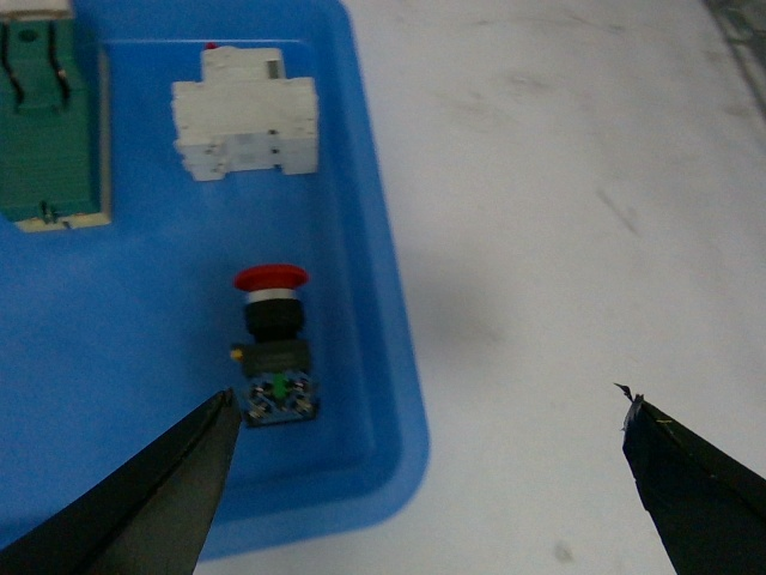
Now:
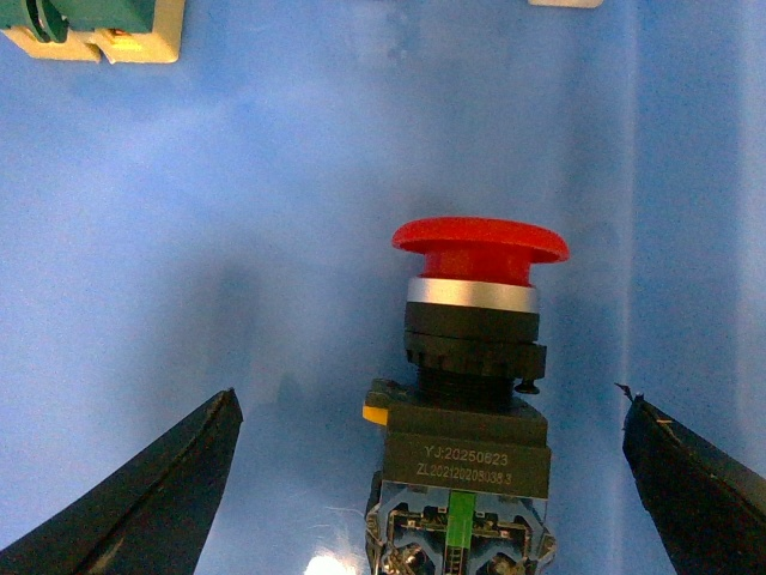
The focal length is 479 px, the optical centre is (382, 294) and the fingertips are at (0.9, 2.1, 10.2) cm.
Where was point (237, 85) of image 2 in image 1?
[145, 229]
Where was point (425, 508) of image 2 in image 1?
[264, 384]
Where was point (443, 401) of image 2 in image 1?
[265, 341]
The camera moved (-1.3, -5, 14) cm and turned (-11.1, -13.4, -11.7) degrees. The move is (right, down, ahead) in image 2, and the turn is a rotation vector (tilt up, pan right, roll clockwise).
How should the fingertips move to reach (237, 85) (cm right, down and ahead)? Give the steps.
Same point in image 1: (145, 229)
Lens distortion: small
Corrected for the turn = (145, 229) rotated by (11.1, 13.4, 11.7) degrees = (289, 105)
Shift in x = 289 - 237 = 52 px
Pixels from centre = 289 - 382 = -93 px
Depth = (focal length * move right - pixels from centre * move ahead) / shift = (479 * (-1.3) - (-93) * 14) / 52 = (-622.7 - (-1302)) / 52 = 679.3 / 52 = 13.1 cm
Right of the camera = (x - centre x) * depth / focal length = (237 - 382) * 13.1 / 479 = -4.0 cm
Down from the camera = (y - centre y) * depth / focal length = (85 - 294) * 13.1 / 479 = -5.7 cm
Offset = (right, down, depth) - fingertips = (-4.0, -5.7, 13.1) - (0.9, 2.1, 10.2) = (-4.9, -7.8, 2.9) cm
Between the fingers? no
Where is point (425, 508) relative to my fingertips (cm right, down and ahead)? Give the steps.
Same point in image 1: (264, 384)
Lens distortion: small
Corrected for the turn = (264, 384) rotated by (11.1, 13.4, 11.7) degrees = (373, 276)
Shift in y = 276 - 508 = -232 px
Pixels from centre = 276 - 294 = -18 px
Depth = (focal length * move down - pixels from centre * move ahead) / shift = (479 * (-5) - (-18) * 14) / (-232) = (-2395 - (-252)) / (-232) = -2143 / (-232) = 9.2 cm
Right of the camera = (x - centre x) * depth / focal length = (425 - 382) * 9.2 / 479 = 0.8 cm
Down from the camera = (y - centre y) * depth / focal length = (508 - 294) * 9.2 / 479 = 4.1 cm
Offset = (right, down, depth) - fingertips = (0.8, 4.1, 9.2) - (0.9, 2.1, 10.2) = (-0.1, 2.0, -1.0) cm
Between the fingers? maybe
